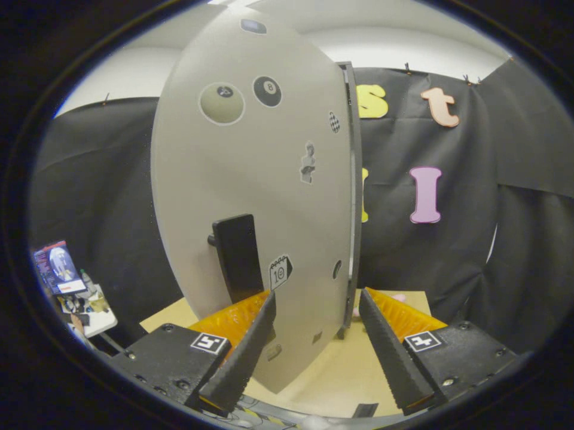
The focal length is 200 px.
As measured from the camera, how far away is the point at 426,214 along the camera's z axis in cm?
78.2

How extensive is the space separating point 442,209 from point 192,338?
1056 millimetres

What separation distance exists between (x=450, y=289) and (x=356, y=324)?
0.721 m

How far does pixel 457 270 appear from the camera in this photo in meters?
0.747

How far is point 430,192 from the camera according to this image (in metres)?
0.749

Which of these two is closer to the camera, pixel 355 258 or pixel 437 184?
pixel 355 258

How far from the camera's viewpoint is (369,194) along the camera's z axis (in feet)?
2.889

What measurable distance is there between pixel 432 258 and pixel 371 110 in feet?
3.123

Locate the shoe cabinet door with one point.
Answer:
(257, 196)

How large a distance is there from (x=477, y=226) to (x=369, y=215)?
0.634 meters

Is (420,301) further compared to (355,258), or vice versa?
(420,301)

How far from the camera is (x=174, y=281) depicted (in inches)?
44.85

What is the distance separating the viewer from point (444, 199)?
0.728 m

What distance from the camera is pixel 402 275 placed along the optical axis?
897 millimetres

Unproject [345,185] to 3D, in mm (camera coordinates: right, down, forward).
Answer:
(110, -66, 360)

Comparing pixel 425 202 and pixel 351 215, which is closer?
pixel 351 215

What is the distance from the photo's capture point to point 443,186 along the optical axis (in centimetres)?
71.8

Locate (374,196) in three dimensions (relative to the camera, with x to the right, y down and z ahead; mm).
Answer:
(419, -105, 874)
